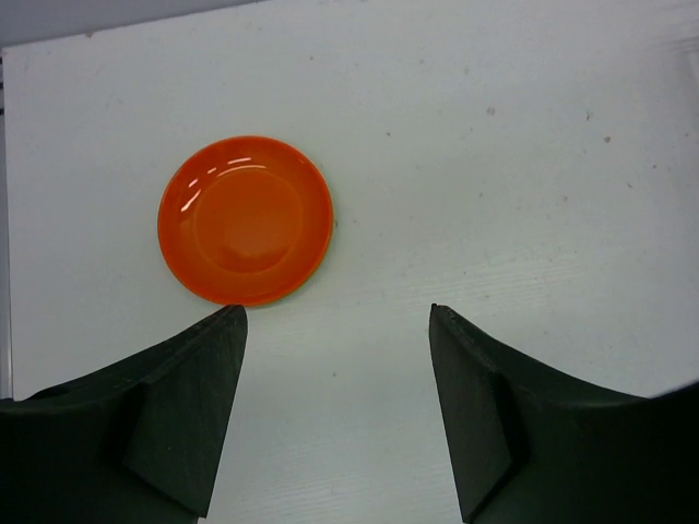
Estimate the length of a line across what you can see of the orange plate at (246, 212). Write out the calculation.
Real size ≈ 14.9 cm
Opposite edges: (158, 221), (332, 221)
Apparent size = 332 - 158 = 174 px
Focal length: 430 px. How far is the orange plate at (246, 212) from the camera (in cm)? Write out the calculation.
Distance = focal length × real size / apparent size = 430 × 14.9 / 174 = 36.8 cm
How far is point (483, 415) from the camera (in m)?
0.090
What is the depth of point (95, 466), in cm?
6.3
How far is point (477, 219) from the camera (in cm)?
37.6
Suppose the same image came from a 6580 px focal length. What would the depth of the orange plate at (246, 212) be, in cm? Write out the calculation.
Distance = focal length × real size / apparent size = 6580 × 14.9 / 174 = 563.5 cm
